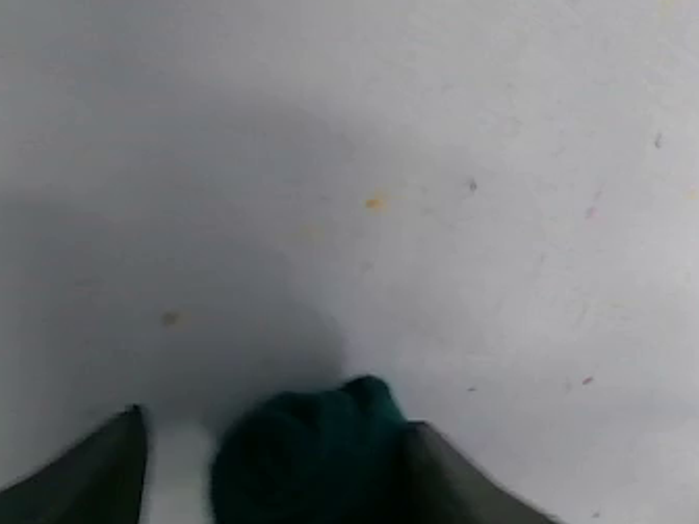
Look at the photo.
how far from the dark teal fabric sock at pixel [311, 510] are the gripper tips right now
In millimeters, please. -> 16 millimeters
